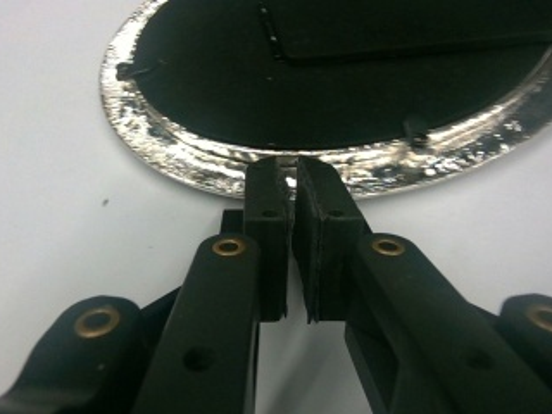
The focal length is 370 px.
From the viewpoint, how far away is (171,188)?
113mm

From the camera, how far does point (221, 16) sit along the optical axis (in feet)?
0.462

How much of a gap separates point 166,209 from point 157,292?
0.026 m

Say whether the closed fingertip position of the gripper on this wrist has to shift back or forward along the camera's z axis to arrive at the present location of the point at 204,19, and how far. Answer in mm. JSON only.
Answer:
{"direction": "forward", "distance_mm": 27}

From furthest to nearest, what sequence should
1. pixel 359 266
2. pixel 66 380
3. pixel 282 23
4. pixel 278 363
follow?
pixel 282 23 → pixel 278 363 → pixel 359 266 → pixel 66 380

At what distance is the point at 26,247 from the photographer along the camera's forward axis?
4.27 inches

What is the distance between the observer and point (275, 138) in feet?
0.357

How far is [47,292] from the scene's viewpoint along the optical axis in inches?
4.04

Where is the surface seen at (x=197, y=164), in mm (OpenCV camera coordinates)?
(-23, -12, 107)

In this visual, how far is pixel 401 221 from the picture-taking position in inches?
4.09

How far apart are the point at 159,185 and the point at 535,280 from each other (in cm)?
11.0

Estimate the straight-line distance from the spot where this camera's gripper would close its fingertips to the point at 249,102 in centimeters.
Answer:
4.2

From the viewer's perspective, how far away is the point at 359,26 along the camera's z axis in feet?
0.434

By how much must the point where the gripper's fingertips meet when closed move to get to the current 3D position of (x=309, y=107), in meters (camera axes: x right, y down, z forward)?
(0.004, -0.037, 0.002)

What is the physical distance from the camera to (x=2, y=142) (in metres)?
0.125

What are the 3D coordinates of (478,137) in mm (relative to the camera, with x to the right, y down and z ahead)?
(58, -20, 109)

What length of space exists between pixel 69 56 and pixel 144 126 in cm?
5.9

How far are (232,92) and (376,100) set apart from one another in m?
0.045

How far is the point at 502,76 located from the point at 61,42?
161mm

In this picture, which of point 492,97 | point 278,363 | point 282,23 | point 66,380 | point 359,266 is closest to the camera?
point 66,380

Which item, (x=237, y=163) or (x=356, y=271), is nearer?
(x=356, y=271)

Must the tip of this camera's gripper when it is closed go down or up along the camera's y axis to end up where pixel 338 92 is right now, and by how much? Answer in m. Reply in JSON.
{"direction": "up", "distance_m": 0.043}

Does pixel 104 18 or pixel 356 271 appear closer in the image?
pixel 356 271

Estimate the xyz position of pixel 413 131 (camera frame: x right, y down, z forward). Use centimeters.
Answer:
(3.9, -2.2, 10.8)

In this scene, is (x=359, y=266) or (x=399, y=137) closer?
(x=359, y=266)

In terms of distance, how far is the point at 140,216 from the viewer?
113 millimetres
